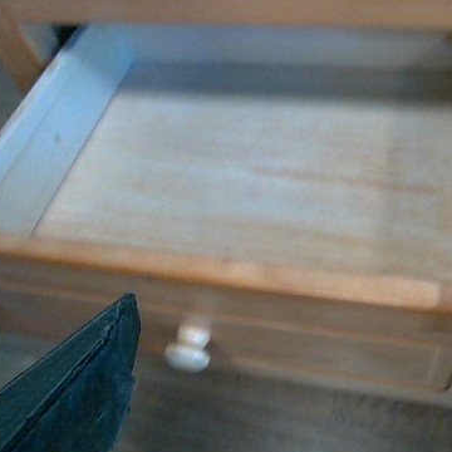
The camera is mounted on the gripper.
Query: Tell me the gap between the fingertips and the small round knob at (x=188, y=352).
Result: 0.195 metres
Query: The drawer at (x=268, y=285) — how far ahead of the fingertips along the approach axis?
Result: 0.098 metres
Query: Compared with the jaws, is the drawer at (x=268, y=285) on the left or the right?
Result: left
